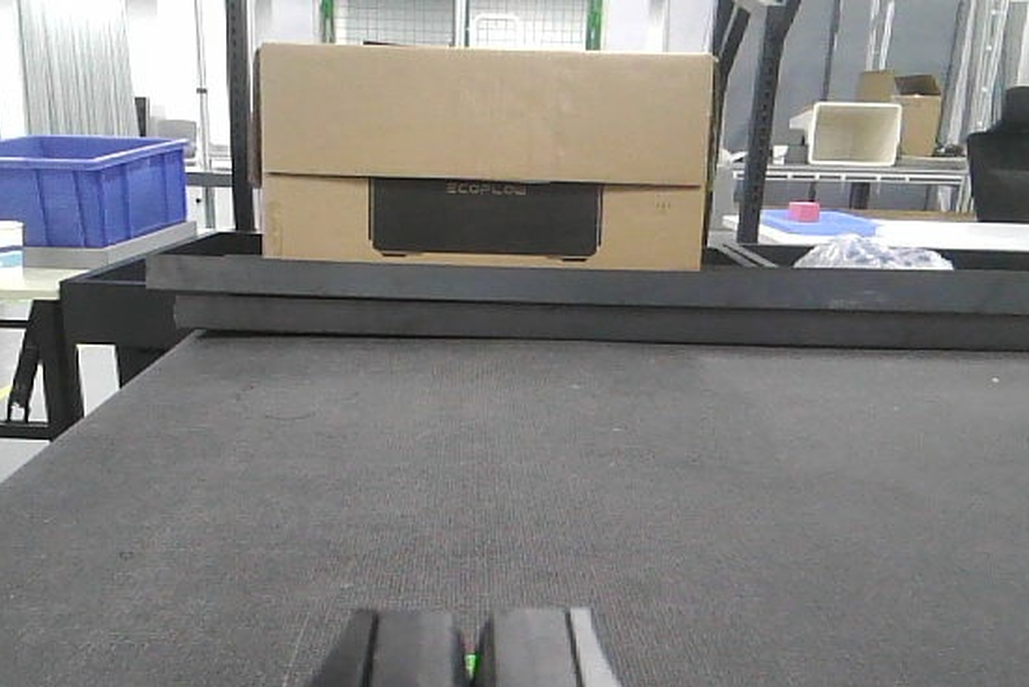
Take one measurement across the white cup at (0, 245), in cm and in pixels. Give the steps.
True size ≈ 9.1 cm
Endpoints: (0, 221), (0, 279)
Size in the image = 279 - 221 = 58 px
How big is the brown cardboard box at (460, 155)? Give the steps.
True size ≈ 46.1 cm
Endpoints: (263, 151), (706, 162)
Size in the image = √((706 - 263)² + (162 - 151)²) = 443 px
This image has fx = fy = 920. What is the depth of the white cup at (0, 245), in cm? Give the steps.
Distance = focal length · true size / size in the image = 920 · 9.1 / 58 = 144.3 cm
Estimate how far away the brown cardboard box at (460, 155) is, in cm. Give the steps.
Distance = focal length · true size / size in the image = 920 · 46.1 / 443 = 95.7 cm
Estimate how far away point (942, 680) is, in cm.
41.1
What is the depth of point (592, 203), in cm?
96.3
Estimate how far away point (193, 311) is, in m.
0.972
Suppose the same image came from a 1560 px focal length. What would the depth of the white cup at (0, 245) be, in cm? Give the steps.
Distance = focal length · true size / size in the image = 1560 · 9.1 / 58 = 244.8 cm
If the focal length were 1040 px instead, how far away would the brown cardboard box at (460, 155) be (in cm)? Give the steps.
Distance = focal length · true size / size in the image = 1040 · 46.1 / 443 = 108.2 cm
